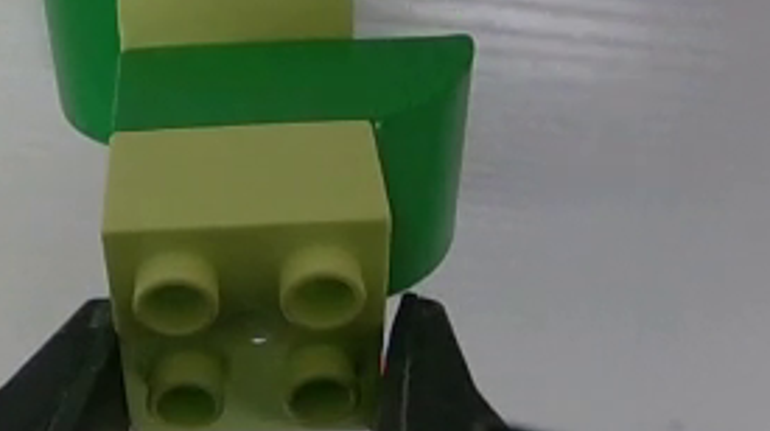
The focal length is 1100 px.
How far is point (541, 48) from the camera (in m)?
0.20
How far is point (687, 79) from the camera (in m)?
0.21
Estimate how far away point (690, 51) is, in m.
0.20
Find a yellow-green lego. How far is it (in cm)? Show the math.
Location: (247, 228)
Opposite edges: (109, 287), (389, 274)
Apparent size = √((389 - 109)² + (287 - 274)²) = 280 px
Physical size ≈ 3.2 cm
Distance from the camera = focal length × physical size / apparent size = 1100 × 3.2 / 280 = 12.6 cm
